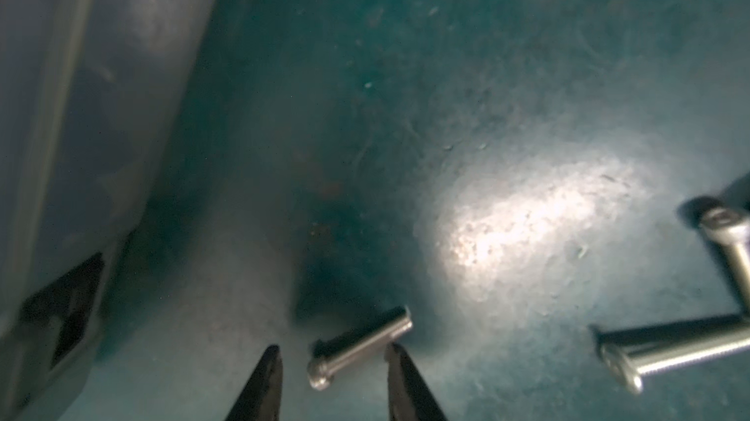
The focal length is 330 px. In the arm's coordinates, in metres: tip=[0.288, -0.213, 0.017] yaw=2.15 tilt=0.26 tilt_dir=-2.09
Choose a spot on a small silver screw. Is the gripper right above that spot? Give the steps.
Small silver screw: at (356, 347)
Where the gripper would land: (335, 346)
Error right in the picture ~ 0.006 m
Error up in the picture ~ 0.001 m
Picture right, in the arm's axes = (cos(yaw), sin(yaw)) = (cos(2.15), sin(2.15)) = (-0.547, 0.837)
Picture up, in the arm's axes = (-sin(yaw), cos(yaw)) = (-0.837, -0.547)
Move = error right * picture right + error up * picture up = 0.006 * (-0.547, 0.837) + 0.001 * (-0.837, -0.547) = (-0.004, 0.004) m
New position = tip + move = (0.288, -0.213) + (-0.004, 0.004) = (0.284, -0.209) m
Length of the move = sqrt((-0.004)**2 + 0.004**2) = 0.006 m
Lined up (within 0.02 m)? 0.006 < 0.02, so yes
